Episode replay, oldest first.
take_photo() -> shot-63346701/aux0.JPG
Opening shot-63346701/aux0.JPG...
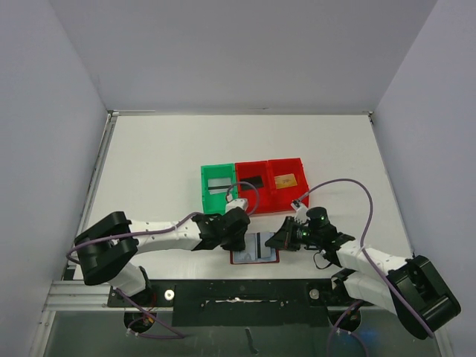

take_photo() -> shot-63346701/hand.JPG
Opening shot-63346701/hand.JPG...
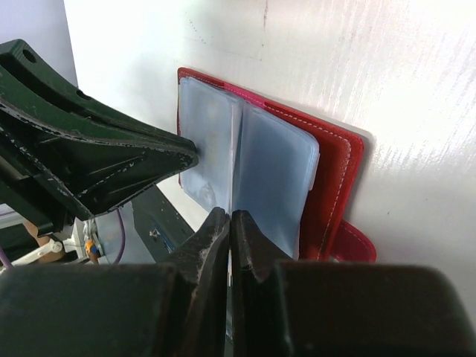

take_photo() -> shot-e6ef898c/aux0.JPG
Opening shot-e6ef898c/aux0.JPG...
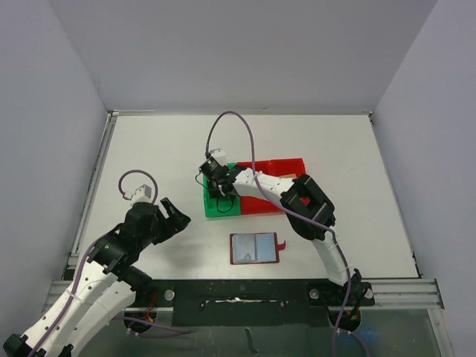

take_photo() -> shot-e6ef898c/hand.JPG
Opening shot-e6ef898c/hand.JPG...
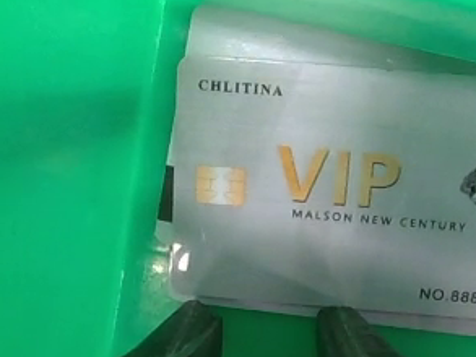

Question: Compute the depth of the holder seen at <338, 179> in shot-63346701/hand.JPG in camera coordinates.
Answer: around 13 centimetres

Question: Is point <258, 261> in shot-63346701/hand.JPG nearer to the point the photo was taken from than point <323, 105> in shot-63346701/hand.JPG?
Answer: yes

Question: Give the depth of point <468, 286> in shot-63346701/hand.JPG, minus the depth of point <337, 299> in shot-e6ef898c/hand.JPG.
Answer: -5 centimetres

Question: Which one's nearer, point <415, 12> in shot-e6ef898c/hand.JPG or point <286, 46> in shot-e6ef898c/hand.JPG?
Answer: point <415, 12> in shot-e6ef898c/hand.JPG

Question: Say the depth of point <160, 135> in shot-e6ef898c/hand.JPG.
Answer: around 14 centimetres

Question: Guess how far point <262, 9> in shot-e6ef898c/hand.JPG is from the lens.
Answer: around 13 centimetres

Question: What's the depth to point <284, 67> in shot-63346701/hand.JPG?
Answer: around 14 centimetres

